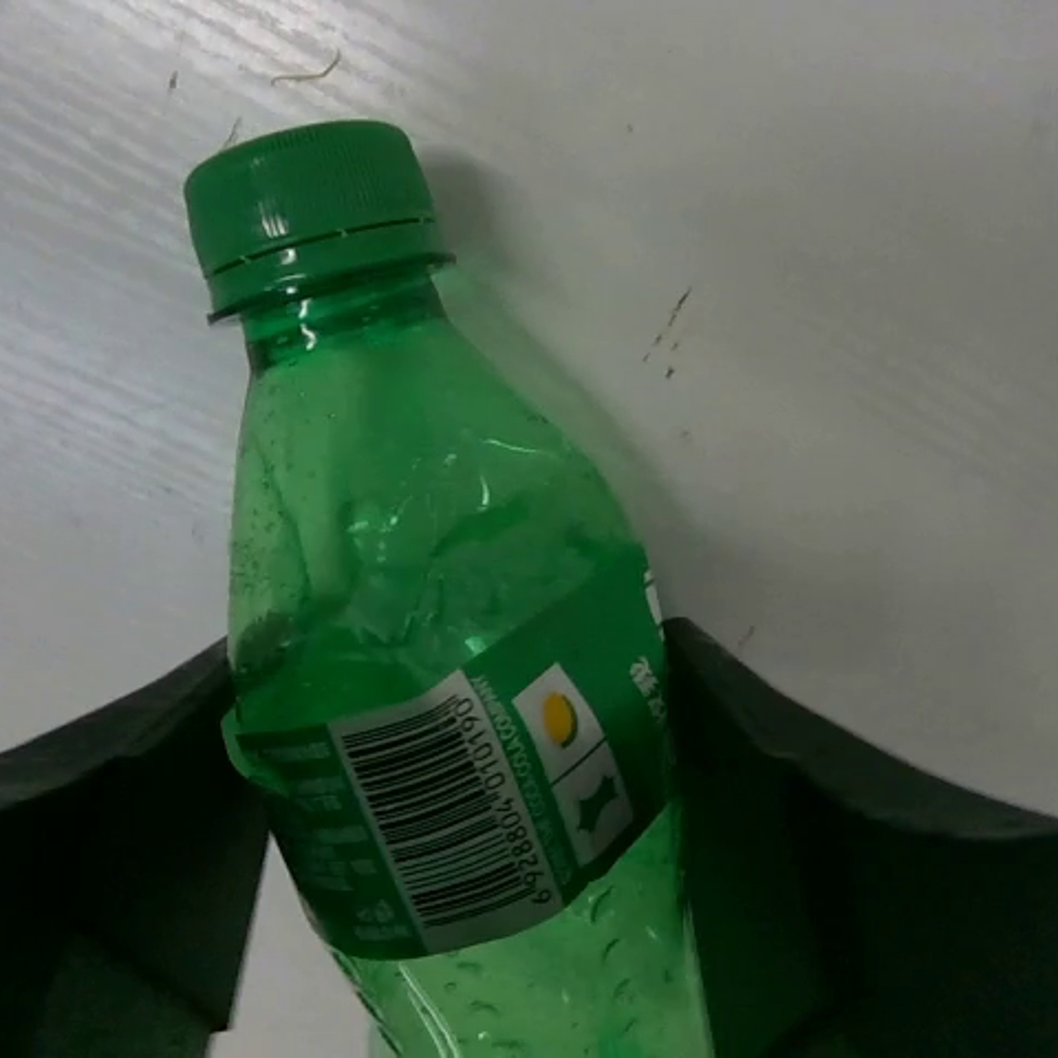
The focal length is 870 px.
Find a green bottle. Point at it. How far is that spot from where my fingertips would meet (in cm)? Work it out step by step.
Where the fingertips would meet: pixel (477, 634), depth ≈ 14.9 cm
Green bottle: pixel (444, 721), depth ≈ 9.2 cm
Forward = object depth - fingertip depth = 9.2 - 14.9 = -5.7 cm
Right of the fingertips ≈ -0.1 cm
Down from the fingertips ≈ 0.2 cm
Distance = √(forward² + right² + down²) = √((-5.7)² + (-0.1)² + 0.2²) = 5.7 cm
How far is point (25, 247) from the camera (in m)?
0.134
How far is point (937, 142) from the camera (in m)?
0.120
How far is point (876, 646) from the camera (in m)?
0.150
